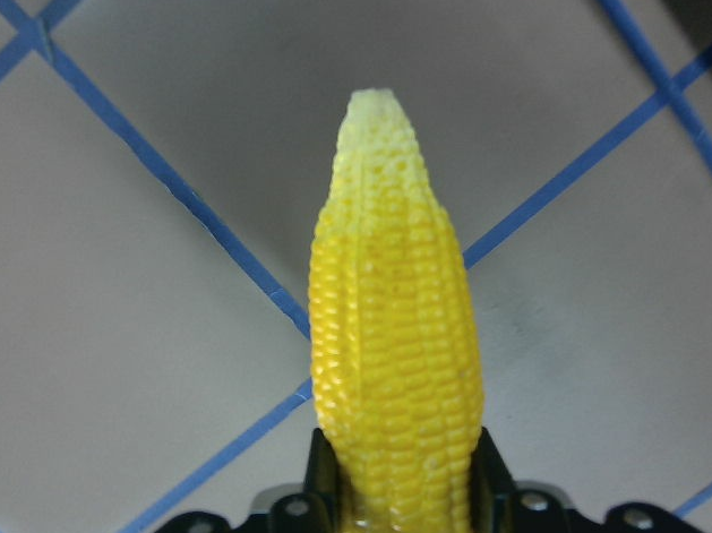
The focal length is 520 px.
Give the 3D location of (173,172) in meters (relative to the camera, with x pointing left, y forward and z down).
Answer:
(0.099, 0.285, -0.051)

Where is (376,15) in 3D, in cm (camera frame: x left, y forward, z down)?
(-1.1, 27.5, -13.1)

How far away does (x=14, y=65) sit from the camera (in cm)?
26.8

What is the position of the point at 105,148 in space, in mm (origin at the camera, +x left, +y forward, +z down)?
(133, 280, -62)

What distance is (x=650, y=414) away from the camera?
335 millimetres

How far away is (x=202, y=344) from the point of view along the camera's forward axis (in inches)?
12.09

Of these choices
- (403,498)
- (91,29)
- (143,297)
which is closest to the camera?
(403,498)

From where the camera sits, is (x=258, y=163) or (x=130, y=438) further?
(x=130, y=438)

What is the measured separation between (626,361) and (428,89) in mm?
206

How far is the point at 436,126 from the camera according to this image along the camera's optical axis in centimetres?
28.9

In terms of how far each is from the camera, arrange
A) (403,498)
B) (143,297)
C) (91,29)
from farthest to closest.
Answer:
(143,297), (91,29), (403,498)

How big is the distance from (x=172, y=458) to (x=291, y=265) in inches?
5.58

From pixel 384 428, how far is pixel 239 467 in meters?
0.21

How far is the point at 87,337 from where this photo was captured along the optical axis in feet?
0.99

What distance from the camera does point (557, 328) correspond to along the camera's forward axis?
31.9cm

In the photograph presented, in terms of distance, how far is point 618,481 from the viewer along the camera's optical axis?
1.130 ft

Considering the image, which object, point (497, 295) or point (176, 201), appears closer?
point (176, 201)

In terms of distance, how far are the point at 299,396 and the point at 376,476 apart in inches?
7.00

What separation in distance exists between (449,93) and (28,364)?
0.28 m

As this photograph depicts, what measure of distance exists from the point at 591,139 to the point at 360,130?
19.6 cm

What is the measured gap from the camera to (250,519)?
4.46 inches

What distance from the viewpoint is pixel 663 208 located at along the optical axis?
0.31 metres
